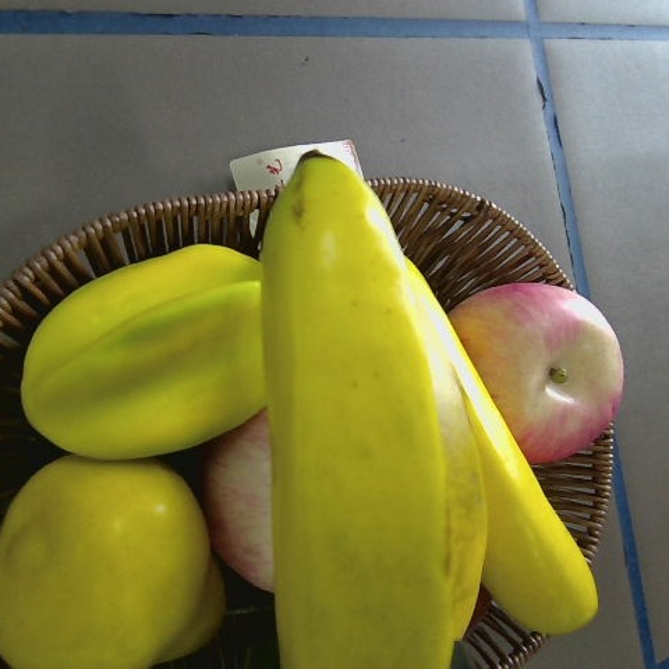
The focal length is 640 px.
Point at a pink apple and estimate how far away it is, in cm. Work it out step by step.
Pixel: (541, 347)
Edge pixels: (508, 285), (595, 439)
Size in the image = sqrt((595 - 508)^2 + (439 - 285)^2) = 177 px
Real size ≈ 7.5 cm
Depth = focal length * real size / size in the image = 640 * 7.5 / 177 = 27.1 cm
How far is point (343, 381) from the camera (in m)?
0.128
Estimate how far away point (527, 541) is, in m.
0.226
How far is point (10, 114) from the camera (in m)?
0.261
